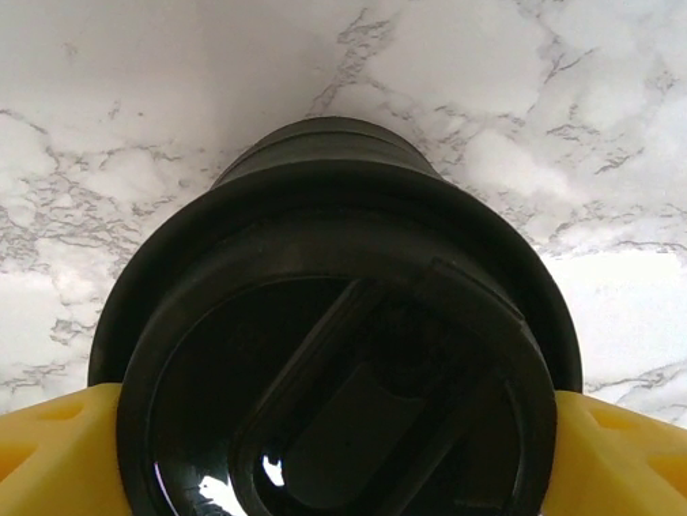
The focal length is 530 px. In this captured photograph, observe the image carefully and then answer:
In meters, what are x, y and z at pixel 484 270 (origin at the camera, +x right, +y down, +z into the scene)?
(0.024, 0.002, 0.090)

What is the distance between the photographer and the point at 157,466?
0.09m

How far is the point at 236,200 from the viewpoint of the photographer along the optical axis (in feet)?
0.29

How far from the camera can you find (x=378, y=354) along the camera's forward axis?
0.08 metres

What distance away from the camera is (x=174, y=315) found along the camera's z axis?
8.1 centimetres

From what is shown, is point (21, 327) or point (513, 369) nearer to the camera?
point (513, 369)

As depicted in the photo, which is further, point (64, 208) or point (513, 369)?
point (64, 208)

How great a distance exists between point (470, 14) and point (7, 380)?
9.31 inches

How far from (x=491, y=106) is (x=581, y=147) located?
36 mm

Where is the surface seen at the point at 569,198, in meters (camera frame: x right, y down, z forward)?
(0.083, -0.022, 0.196)

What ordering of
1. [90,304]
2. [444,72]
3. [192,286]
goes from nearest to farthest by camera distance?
1. [192,286]
2. [444,72]
3. [90,304]

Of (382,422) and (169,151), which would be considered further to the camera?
(169,151)

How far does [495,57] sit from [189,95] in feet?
0.35

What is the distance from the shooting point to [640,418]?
8.1 centimetres

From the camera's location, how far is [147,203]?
0.20m

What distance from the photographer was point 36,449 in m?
0.07

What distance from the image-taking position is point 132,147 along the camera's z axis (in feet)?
0.63

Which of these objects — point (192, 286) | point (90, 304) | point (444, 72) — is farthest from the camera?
point (90, 304)

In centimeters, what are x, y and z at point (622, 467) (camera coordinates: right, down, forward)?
(3.5, 2.7, 6.8)

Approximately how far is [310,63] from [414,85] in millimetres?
36

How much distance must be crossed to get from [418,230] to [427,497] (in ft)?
0.15

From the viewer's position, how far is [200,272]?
81 millimetres

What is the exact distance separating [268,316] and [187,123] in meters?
0.13
